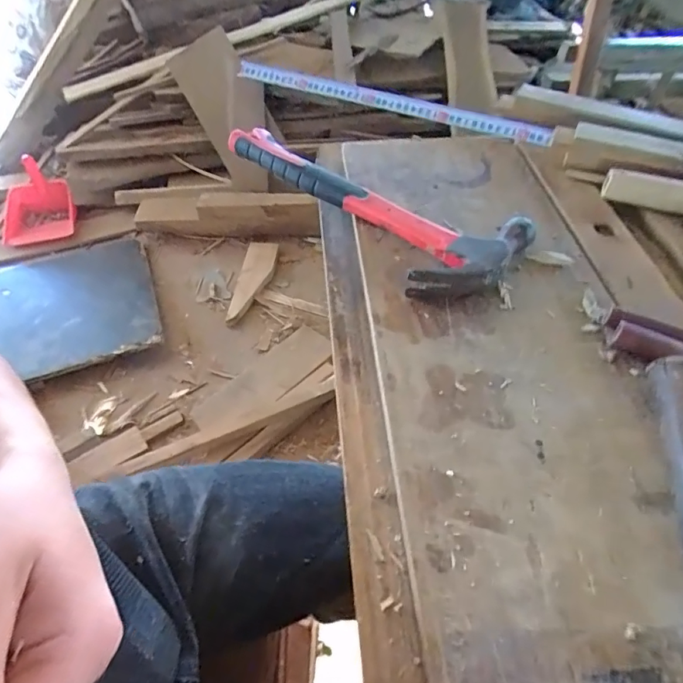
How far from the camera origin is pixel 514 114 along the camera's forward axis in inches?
22.70

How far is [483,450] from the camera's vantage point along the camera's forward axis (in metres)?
0.30

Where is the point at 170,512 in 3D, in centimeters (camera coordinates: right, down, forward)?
(-15.9, 15.9, 43.4)

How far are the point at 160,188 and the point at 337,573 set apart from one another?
1726mm

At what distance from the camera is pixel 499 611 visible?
242 millimetres

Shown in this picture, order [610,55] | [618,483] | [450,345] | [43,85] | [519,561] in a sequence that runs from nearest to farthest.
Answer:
[519,561] → [618,483] → [450,345] → [610,55] → [43,85]

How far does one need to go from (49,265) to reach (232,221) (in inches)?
28.29

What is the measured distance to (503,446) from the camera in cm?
30.1

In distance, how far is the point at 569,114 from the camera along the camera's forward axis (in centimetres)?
53.5

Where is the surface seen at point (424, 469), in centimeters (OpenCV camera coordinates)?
(5.1, 7.9, 28.9)

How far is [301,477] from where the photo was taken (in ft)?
1.64

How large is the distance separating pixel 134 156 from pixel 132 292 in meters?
0.72

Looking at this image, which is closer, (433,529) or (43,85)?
(433,529)

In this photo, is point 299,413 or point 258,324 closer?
point 299,413

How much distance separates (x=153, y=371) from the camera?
1.42 metres

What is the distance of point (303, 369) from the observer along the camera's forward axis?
1.37m

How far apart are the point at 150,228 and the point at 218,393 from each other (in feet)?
2.79

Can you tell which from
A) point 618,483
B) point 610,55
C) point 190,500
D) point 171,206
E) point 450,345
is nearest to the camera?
point 618,483

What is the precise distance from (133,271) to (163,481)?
137.9 cm

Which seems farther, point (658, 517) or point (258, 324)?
point (258, 324)

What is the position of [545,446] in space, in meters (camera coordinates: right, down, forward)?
(0.132, 0.068, 0.302)

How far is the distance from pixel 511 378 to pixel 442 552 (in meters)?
0.14

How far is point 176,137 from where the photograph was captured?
6.402 ft
